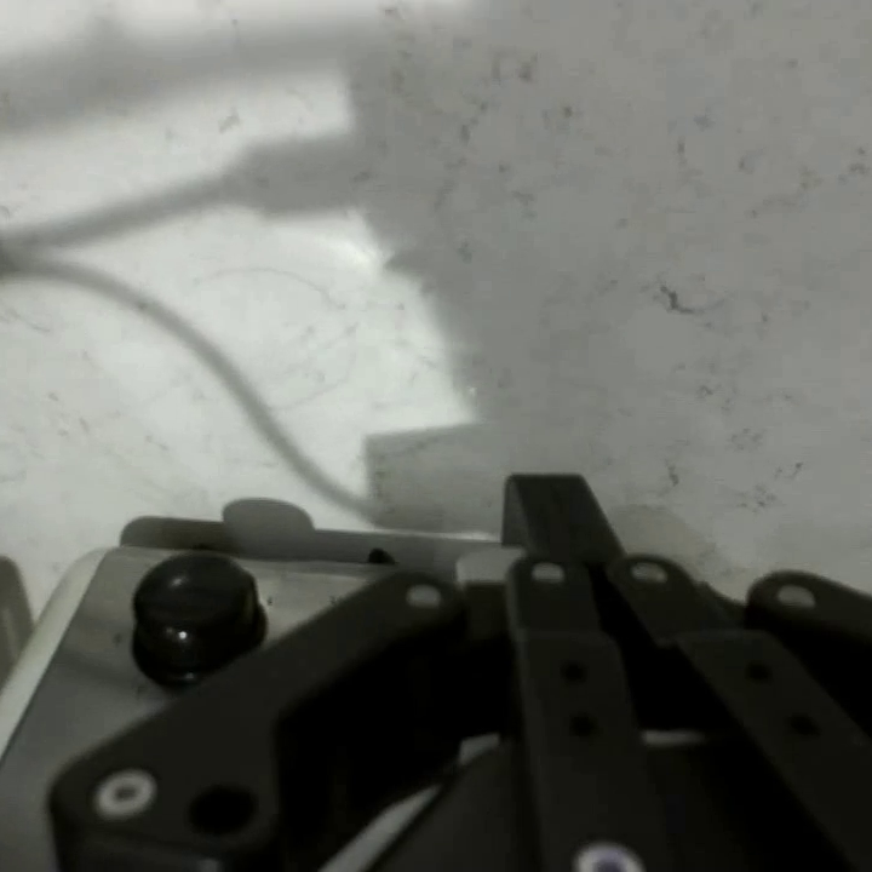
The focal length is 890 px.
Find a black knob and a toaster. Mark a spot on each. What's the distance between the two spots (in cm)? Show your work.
Black knob: pixel (196, 619), depth: about 18.8 cm
Toaster: pixel (73, 726), depth: about 18.5 cm
Offset in the image plane: about 3.3 cm
Depth offset = 18.8 - 18.5 = 0.3 cm
Straight-line distance = sqrt(offset in the image plane^2 + depth offset^2) = sqrt(3.3^2 + 0.3^2) = 3.3 cm
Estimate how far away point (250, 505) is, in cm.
24.5
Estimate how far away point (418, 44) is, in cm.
16.4
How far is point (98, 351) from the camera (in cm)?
21.8
